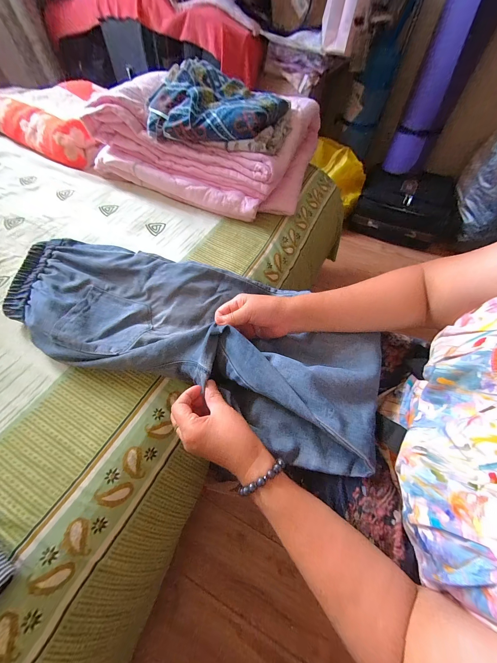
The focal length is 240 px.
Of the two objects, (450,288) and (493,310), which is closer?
(493,310)

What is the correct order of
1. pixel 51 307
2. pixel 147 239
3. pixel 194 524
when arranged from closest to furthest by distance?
pixel 51 307, pixel 147 239, pixel 194 524

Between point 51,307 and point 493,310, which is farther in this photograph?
point 51,307

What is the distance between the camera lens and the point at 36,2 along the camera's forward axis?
1167mm

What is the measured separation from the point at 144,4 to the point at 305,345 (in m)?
1.532

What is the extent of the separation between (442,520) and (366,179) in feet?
4.702

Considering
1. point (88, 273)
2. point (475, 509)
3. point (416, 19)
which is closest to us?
point (475, 509)

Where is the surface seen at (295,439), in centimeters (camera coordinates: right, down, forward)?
(6.6, 15.1, 33.7)

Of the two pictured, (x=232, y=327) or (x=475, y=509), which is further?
(x=232, y=327)

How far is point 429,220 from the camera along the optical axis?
117.0 cm

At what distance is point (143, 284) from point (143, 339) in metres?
0.124

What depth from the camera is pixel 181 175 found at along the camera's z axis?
625 millimetres

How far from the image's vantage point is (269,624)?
582 millimetres

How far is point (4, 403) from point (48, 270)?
230 mm

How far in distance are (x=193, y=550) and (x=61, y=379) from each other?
22.98 inches

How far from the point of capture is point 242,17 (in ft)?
3.109

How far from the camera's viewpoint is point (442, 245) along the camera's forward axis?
1.224 meters

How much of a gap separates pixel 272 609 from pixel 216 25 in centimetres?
194.9

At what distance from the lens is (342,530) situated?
0.257 meters

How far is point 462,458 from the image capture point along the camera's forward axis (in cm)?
20.9

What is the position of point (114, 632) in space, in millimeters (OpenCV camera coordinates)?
(-187, 422, 337)

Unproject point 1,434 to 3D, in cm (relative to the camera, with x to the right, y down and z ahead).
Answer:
(-35.6, 14.9, 34.7)

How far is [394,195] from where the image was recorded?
1189 mm
